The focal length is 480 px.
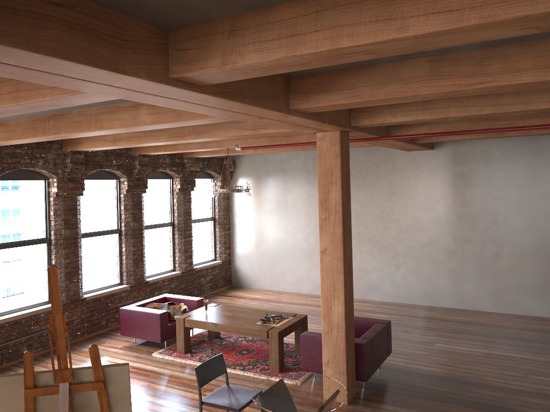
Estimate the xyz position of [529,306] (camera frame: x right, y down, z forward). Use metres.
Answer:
(4.58, 2.20, 8.57)

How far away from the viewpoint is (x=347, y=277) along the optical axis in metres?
5.40

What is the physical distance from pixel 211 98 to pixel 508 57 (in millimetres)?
1996

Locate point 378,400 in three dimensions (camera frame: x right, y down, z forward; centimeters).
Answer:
(119, 247, 543)

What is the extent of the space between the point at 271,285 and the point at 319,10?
9.52m

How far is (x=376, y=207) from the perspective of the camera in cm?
992

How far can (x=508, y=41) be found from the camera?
3.09m

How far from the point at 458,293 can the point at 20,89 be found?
8.34 m

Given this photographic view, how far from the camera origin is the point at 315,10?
2.25 meters

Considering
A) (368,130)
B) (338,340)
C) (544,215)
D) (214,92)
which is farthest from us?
(544,215)

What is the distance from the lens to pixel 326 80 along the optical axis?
381 centimetres

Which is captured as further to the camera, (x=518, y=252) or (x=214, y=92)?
(x=518, y=252)

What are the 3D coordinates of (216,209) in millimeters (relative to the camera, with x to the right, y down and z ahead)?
(-1416, 613, 11452)

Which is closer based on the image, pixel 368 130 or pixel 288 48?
pixel 288 48

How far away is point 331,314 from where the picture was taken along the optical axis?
5398 millimetres

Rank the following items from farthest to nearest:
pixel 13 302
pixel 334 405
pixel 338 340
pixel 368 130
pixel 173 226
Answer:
pixel 173 226
pixel 13 302
pixel 368 130
pixel 338 340
pixel 334 405

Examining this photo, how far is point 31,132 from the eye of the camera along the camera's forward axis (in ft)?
18.6

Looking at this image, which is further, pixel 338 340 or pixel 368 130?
pixel 368 130

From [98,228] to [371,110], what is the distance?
5626 millimetres

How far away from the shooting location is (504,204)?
8.74 metres

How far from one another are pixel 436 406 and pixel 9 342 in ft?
19.1

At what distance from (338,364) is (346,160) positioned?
7.58ft

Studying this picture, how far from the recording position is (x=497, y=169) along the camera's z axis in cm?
879
